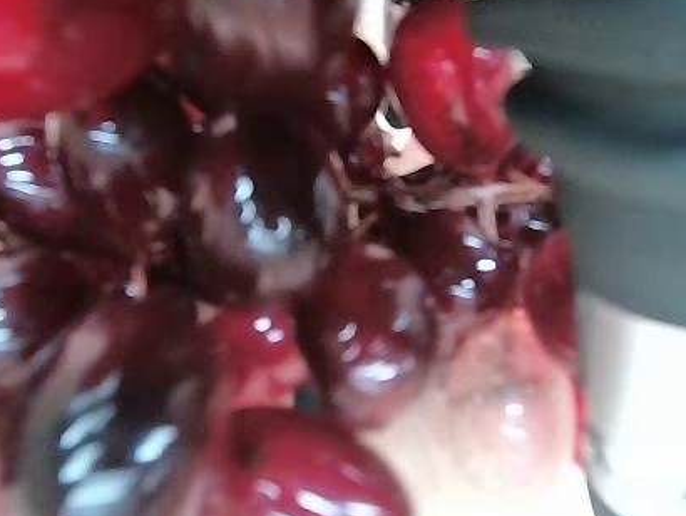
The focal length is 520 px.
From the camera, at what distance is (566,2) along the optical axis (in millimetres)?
48

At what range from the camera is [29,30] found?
0.07m

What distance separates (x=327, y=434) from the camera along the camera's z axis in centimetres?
8.0

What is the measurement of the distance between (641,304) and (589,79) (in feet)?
0.09

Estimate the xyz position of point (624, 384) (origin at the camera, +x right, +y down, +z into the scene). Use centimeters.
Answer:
(3.9, 1.7, 6.9)

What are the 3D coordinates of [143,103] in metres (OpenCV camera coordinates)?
(-0.030, -0.023, 0.081)

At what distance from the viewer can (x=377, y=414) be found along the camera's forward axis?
87mm

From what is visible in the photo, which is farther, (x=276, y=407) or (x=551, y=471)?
(x=551, y=471)

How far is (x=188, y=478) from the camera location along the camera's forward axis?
70 mm

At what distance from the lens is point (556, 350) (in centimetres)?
9.4

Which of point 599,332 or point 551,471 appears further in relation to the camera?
point 551,471

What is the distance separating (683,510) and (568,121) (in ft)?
0.22

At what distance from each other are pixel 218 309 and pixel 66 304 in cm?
2.4

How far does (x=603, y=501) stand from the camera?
0.269 feet

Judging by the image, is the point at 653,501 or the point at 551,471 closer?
the point at 653,501

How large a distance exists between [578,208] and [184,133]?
0.06 metres

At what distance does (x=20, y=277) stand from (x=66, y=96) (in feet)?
0.10

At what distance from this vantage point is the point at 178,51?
0.08m

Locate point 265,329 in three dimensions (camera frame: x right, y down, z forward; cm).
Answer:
(-1.3, 1.2, 8.6)

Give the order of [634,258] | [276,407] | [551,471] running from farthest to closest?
1. [551,471]
2. [276,407]
3. [634,258]

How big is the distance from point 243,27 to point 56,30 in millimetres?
23

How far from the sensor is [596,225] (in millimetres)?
60

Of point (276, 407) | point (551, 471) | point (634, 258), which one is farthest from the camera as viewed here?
point (551, 471)
